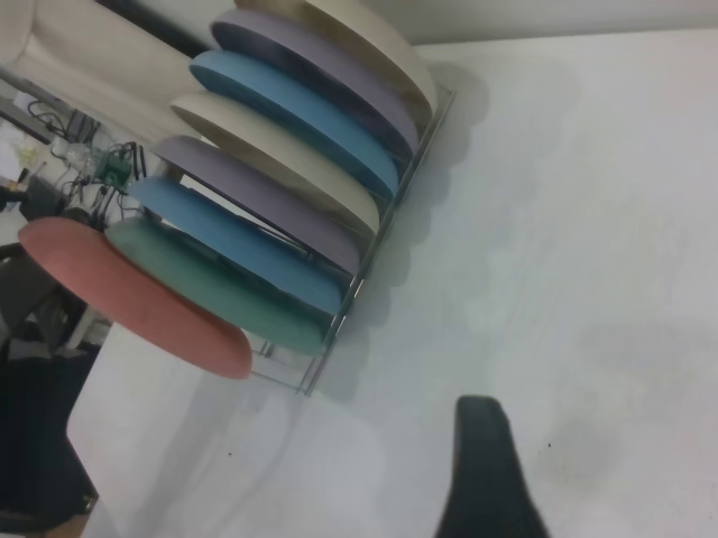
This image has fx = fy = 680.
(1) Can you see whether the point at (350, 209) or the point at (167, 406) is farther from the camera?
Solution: The point at (167, 406).
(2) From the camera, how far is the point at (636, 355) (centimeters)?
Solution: 39.3 cm.
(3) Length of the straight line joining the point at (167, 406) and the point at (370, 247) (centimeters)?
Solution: 34.6 cm.
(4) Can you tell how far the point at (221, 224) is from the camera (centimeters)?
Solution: 44.1 cm.
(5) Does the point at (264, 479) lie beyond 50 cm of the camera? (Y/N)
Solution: Y.
